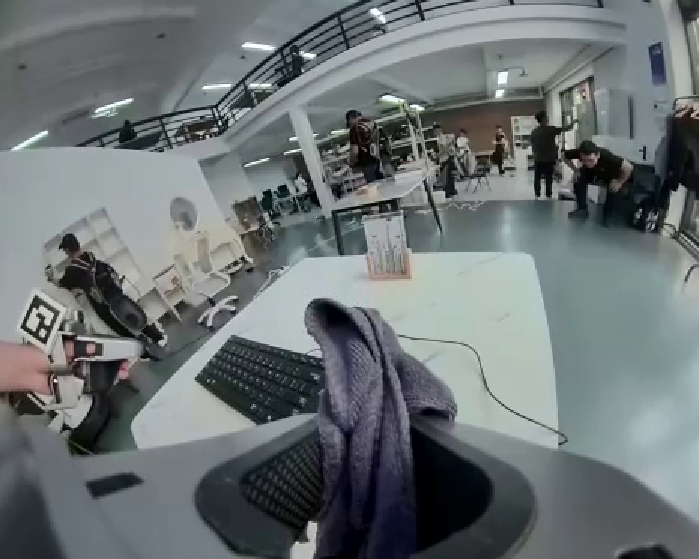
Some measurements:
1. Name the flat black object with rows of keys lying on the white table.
a keyboard
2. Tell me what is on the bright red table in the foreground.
The table in the foreground is white, not red, and it has a keyboard and a small rack on it.
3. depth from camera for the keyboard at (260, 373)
Its depth is about 1.1 feet.
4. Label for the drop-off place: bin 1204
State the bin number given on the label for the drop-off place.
1204
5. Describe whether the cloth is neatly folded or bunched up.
bunched up
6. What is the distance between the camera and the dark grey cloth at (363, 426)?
Maybe 0.3 feet.
